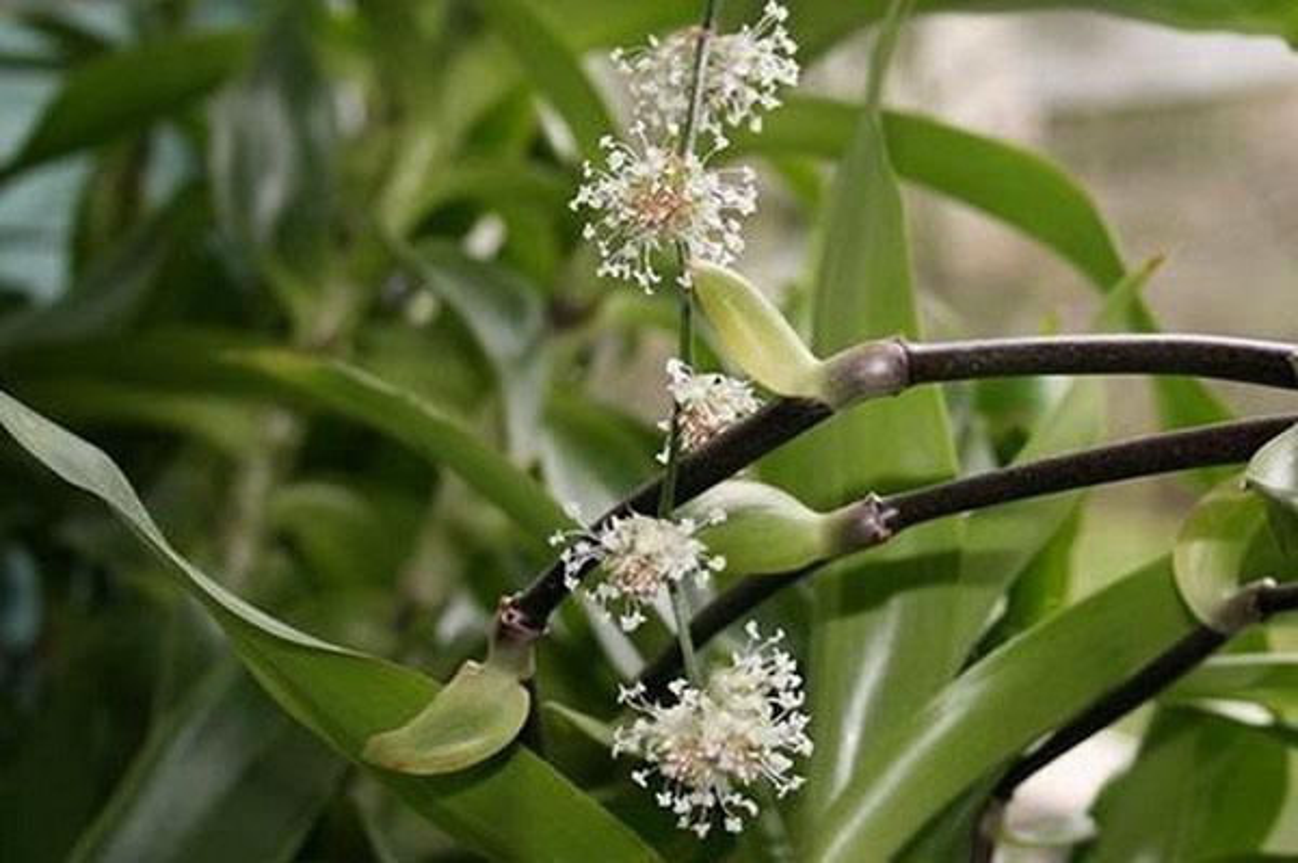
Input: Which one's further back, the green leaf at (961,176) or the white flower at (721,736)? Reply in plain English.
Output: Of the green leaf at (961,176) and the white flower at (721,736), the one with the larger depth is the green leaf.
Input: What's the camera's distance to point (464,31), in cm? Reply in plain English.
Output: From where the picture was taken, point (464,31) is about 125.2 cm away.
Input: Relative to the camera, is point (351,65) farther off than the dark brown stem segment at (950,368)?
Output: Yes.
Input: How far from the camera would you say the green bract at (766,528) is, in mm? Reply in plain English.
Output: The green bract at (766,528) has a depth from the camera of 749 mm.
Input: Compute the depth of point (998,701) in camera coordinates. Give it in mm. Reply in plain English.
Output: In camera coordinates, point (998,701) has a depth of 836 mm.
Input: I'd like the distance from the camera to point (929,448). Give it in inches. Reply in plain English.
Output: The depth of point (929,448) is 35.1 in.
